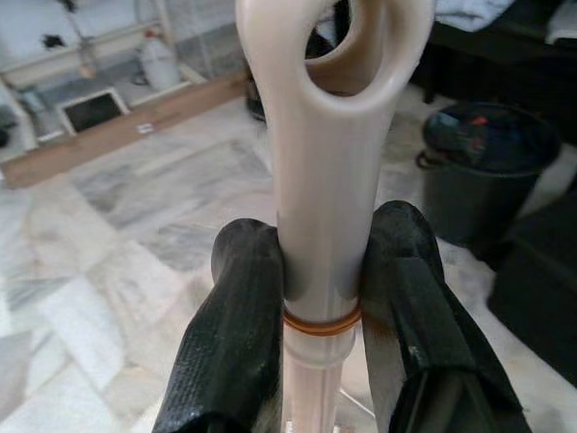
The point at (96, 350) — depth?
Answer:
36.0 in
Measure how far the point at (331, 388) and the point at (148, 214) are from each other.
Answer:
46.6 in
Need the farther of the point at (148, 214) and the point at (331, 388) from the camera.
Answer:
the point at (148, 214)
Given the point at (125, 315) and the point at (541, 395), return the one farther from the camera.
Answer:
the point at (125, 315)
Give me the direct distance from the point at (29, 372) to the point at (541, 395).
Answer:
43.1 in
